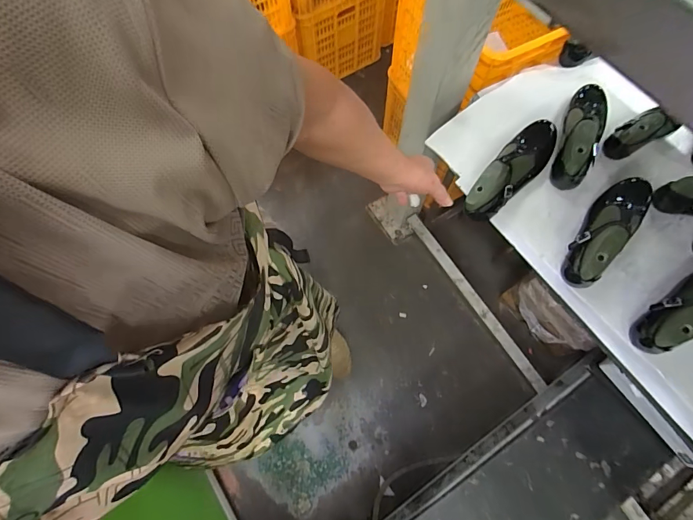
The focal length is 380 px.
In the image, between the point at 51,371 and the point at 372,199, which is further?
the point at 372,199

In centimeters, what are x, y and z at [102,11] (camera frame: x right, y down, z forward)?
(-7.7, -7.8, 12.0)

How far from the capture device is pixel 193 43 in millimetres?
160

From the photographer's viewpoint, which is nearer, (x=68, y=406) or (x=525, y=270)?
(x=68, y=406)

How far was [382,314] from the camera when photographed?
1.399m

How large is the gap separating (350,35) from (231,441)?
1.580 m

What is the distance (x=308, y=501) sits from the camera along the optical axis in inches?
46.32

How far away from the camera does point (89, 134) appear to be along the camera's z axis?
13.4 cm

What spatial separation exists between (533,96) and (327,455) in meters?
1.167

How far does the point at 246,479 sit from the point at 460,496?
0.656 metres

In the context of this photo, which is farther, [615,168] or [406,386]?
[406,386]

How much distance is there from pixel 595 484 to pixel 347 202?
115.7cm

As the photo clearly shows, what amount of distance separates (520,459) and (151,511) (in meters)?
1.004

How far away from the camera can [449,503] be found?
0.921m

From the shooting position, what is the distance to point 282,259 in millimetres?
536

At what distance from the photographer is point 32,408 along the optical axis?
16.6 cm

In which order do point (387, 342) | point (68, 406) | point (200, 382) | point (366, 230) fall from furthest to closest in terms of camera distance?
point (366, 230) → point (387, 342) → point (200, 382) → point (68, 406)

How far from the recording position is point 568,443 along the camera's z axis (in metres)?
0.955

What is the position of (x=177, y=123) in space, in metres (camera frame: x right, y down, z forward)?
(-0.069, -0.055, 0.155)

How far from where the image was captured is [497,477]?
3.058ft

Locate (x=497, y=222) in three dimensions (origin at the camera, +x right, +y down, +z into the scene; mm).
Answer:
(316, -78, 799)

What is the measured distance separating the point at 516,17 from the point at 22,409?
1.665m

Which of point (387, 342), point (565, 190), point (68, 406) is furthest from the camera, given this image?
point (387, 342)
